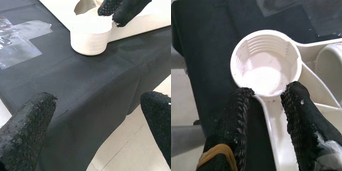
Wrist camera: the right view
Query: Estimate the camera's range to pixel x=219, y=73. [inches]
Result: 7.1 inches
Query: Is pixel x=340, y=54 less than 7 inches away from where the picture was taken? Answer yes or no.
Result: yes
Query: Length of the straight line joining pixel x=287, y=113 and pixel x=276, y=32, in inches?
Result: 3.8 inches
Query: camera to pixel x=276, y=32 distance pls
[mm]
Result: 147 millimetres
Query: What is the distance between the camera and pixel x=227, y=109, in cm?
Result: 7.2 centimetres
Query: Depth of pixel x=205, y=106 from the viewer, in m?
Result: 0.173 metres
